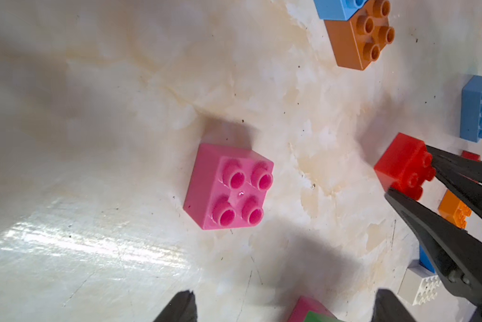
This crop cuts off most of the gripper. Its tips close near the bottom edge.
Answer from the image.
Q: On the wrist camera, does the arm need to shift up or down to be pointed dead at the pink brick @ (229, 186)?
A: up
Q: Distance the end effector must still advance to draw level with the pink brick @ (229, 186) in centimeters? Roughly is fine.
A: about 4 centimeters
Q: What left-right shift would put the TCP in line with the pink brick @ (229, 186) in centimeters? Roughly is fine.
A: 2 centimeters to the left
